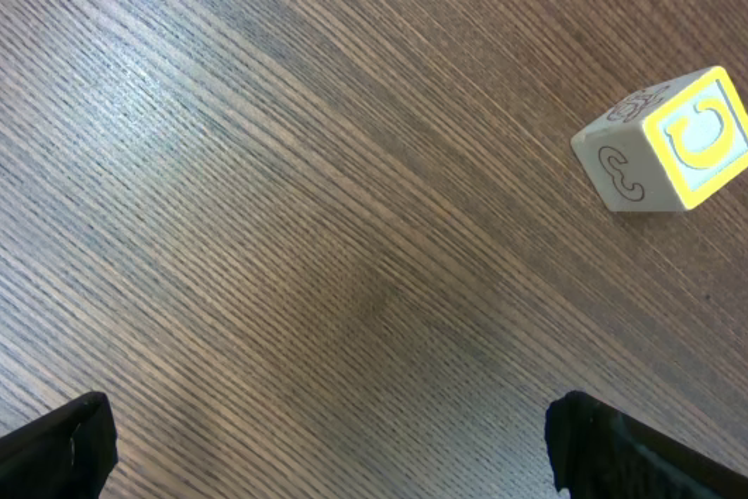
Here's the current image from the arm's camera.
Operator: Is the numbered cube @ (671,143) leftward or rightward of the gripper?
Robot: My answer: right.
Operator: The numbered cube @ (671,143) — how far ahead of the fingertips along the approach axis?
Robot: Still 5.7 centimeters.
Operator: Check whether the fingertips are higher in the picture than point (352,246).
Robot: No.
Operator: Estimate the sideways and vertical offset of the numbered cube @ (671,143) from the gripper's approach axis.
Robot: It's 9.3 centimeters right and 4.4 centimeters up in the gripper's frame.
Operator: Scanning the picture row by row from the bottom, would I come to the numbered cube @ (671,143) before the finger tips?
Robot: No.
